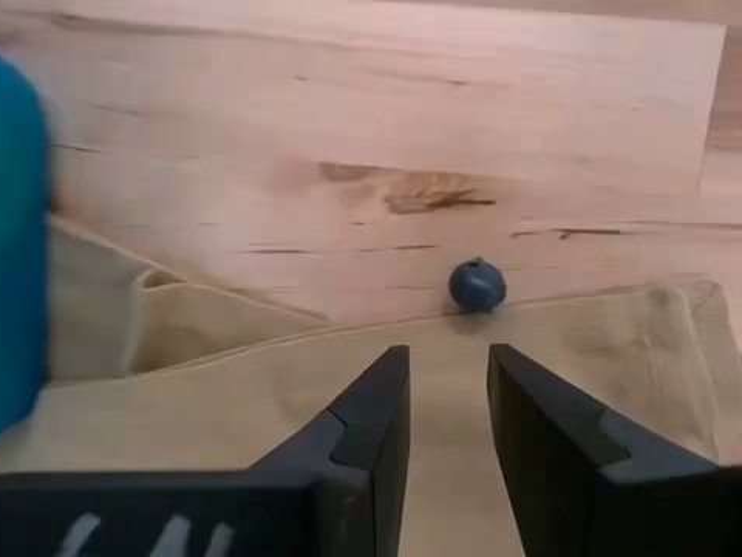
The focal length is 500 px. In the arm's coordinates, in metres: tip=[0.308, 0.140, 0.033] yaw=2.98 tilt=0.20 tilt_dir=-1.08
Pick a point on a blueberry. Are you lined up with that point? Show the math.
Blueberry: at (475, 287)
Spot straight below the gripper: (460, 320)
Offset right in the image ~ 0.004 m
Offset up in the image ~ 0.011 m
Image right, in the arm's axes = (cos(yaw), sin(yaw)) = (cos(2.98), sin(2.98)) = (-0.987, 0.161)
Image up, in the arm's axes = (-sin(yaw), cos(yaw)) = (-0.161, -0.987)
Move = offset right * image right + offset up * image up = 0.004 * (-0.987, 0.161) + 0.011 * (-0.161, -0.987) = (-0.006, -0.010) m
Goal = tip + move = (0.308, 0.140) + (-0.006, -0.010) = (0.302, 0.130) m
Distance to move = sqrt((-0.006)**2 + (-0.010)**2) = 0.012 m
Lined up (within 0.02 m)? 0.012 < 0.02, so yes
